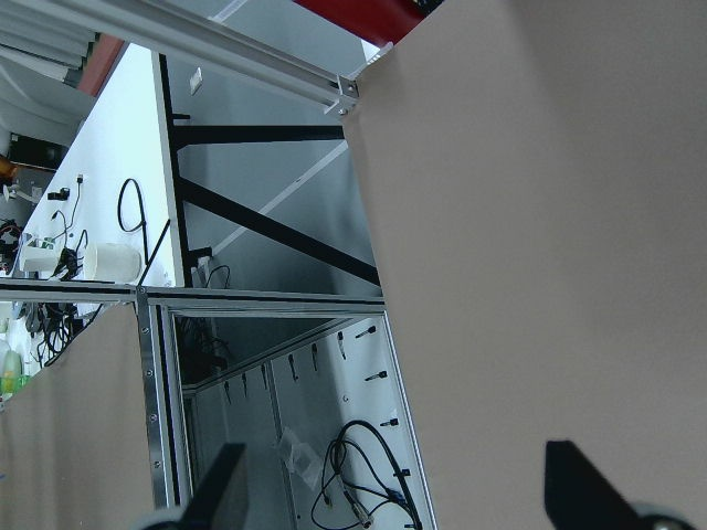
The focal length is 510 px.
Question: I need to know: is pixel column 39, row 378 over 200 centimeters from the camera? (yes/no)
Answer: No.

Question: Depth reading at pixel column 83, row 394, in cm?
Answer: 107

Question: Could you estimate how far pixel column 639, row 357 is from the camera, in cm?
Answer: 34

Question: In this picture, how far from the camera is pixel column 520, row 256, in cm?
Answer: 40

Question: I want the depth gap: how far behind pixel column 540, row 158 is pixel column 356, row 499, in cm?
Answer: 104

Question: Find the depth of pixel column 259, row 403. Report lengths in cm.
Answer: 182

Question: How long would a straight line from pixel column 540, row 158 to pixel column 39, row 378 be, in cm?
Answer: 139

